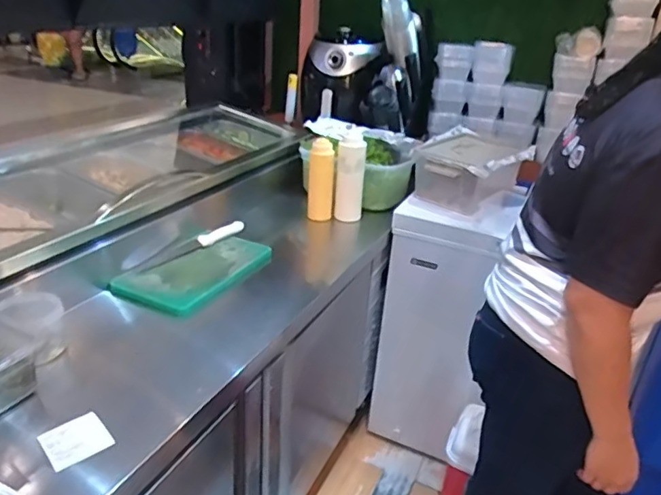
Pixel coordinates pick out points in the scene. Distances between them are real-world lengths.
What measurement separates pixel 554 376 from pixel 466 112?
3.718ft

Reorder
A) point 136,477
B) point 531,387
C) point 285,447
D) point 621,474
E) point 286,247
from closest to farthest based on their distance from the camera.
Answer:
point 136,477, point 621,474, point 531,387, point 285,447, point 286,247

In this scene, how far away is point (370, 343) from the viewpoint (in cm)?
171.5

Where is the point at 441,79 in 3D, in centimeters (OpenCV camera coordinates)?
(38.9, -59.0, 187.8)

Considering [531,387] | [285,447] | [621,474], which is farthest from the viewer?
[285,447]

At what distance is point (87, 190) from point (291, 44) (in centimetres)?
105.0

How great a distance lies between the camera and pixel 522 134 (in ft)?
6.091

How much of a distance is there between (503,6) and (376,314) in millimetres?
1178

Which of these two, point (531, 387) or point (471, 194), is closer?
point (531, 387)

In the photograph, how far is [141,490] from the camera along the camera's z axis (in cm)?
74.1

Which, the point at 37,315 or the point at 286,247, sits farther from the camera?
the point at 286,247

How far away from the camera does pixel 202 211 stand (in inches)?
56.64

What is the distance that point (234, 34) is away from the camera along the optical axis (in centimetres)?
194.2

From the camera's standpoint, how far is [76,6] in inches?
45.99

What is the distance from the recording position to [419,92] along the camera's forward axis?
6.140 ft

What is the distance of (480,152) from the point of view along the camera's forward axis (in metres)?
1.616

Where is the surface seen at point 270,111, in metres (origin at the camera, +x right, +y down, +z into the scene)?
(-0.253, -0.578, 2.273)

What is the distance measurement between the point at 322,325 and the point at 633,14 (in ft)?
4.268

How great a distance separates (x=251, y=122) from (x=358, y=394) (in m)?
1.190

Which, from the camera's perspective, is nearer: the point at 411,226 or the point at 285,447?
the point at 285,447

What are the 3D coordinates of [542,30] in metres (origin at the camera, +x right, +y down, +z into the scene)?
(0.731, -0.750, 1.842)

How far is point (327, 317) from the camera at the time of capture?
1257mm

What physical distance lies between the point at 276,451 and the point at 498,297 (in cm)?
62.0
